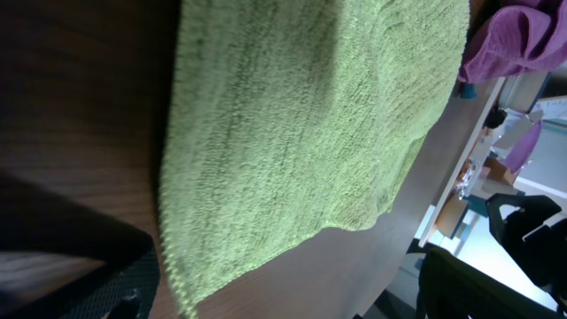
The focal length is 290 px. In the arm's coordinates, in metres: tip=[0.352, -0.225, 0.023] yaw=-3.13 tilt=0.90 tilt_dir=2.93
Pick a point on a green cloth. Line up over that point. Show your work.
Green cloth: at (314, 81)
Spot straight below the gripper: (219, 215)
Error right in the picture ≈ 0.057 m
Error up in the picture ≈ 0.037 m
Picture right, in the arm's axes = (cos(yaw), sin(yaw)) = (cos(-3.13), sin(-3.13)) = (-1.000, -0.012)
Picture up, in the arm's axes = (-sin(yaw), cos(yaw)) = (0.012, -1.000)
Move = error right × picture right + error up × picture up = 0.057 × (-1.000, -0.012) + 0.037 × (0.012, -1.000) = (-0.057, -0.038) m
Goal = tip + move = (0.352, -0.225) + (-0.057, -0.038) = (0.295, -0.263) m
Length of the move = √((-0.057)² + (-0.038)²) = 0.069 m
Lined up before moving (within 0.02 m)? 0.069 ≥ 0.02, so no
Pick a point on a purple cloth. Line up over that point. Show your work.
Purple cloth: at (516, 45)
Spot straight below the gripper: (219, 215)
Error right in the picture ≈ 0.402 m
Error up in the picture ≈ -0.003 m
Picture right, in the arm's axes = (cos(yaw), sin(yaw)) = (cos(-3.13), sin(-3.13)) = (-1.000, -0.012)
Picture up, in the arm's axes = (-sin(yaw), cos(yaw)) = (0.012, -1.000)
Move = error right × picture right + error up × picture up = 0.402 × (-1.000, -0.012) + (-0.003) × (0.012, -1.000) = (-0.402, -0.002) m
Goal = tip + move = (0.352, -0.225) + (-0.402, -0.002) = (-0.050, -0.227) m
Length of the move = √((-0.402)² + (-0.002)²) = 0.402 m
Lined up before moving (within 0.02 m)? 0.402 ≥ 0.02, so no
